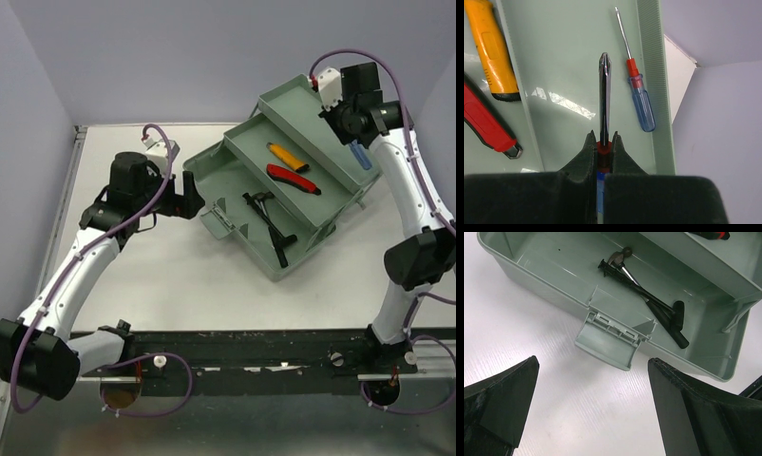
The hammer at <617, 259> lies roughly 30.1 centimetres from the fingertips.
